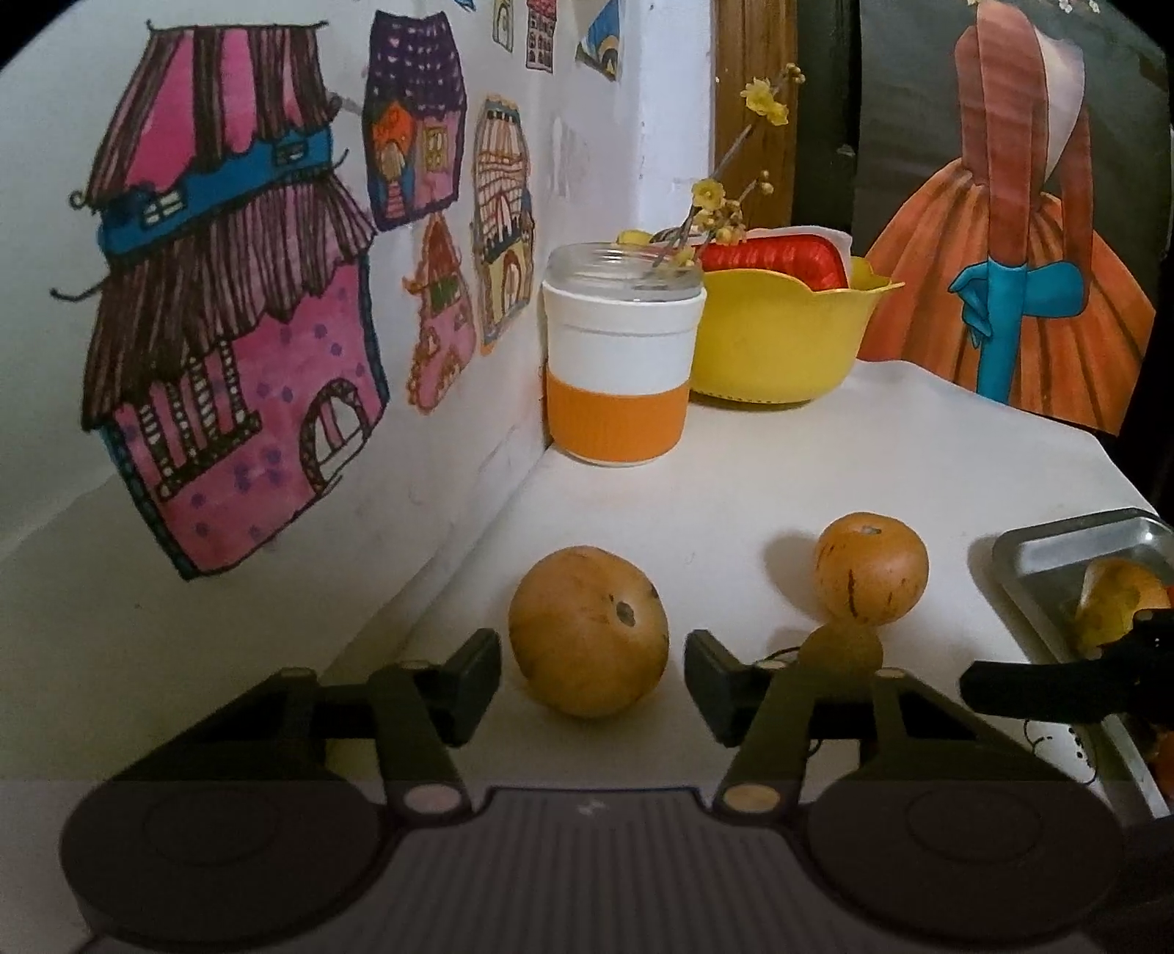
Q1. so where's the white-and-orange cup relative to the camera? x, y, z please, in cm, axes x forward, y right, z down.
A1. (24.2, 1.4, -8.8)

